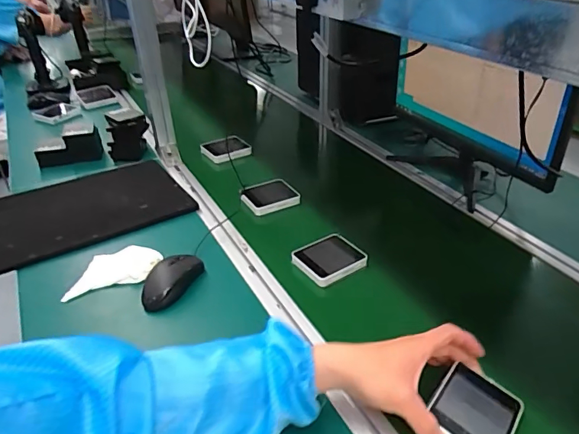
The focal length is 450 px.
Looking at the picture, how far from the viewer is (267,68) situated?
5.619 ft

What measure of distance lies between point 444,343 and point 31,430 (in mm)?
392

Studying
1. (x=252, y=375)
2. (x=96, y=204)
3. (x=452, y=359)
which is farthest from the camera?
(x=96, y=204)

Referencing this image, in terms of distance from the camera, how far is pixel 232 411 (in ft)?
1.429

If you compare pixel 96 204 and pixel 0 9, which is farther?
pixel 0 9

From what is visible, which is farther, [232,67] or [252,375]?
[232,67]

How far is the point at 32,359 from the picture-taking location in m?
0.398

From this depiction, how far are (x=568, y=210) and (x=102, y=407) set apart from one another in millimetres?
941

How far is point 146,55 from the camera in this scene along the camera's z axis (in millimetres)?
1107

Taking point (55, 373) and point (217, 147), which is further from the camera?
point (217, 147)

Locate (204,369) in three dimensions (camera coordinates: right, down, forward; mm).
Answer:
(-78, 142, 430)

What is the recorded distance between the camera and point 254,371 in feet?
1.442

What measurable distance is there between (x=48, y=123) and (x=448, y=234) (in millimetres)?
1144

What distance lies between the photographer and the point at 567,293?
0.721 m

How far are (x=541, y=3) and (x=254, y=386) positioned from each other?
0.436 meters

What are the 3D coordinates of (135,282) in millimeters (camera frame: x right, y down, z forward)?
(-235, 100, 715)

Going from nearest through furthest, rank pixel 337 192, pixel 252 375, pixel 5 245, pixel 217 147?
pixel 252 375
pixel 5 245
pixel 217 147
pixel 337 192

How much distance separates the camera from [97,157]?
1.103 metres

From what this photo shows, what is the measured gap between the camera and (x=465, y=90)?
1506mm

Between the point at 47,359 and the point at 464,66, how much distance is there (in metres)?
1.398

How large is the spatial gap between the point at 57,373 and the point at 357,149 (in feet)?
3.049

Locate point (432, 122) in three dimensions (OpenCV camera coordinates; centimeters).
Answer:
(32.7, -21.7, 101.2)

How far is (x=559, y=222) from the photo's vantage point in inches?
36.69
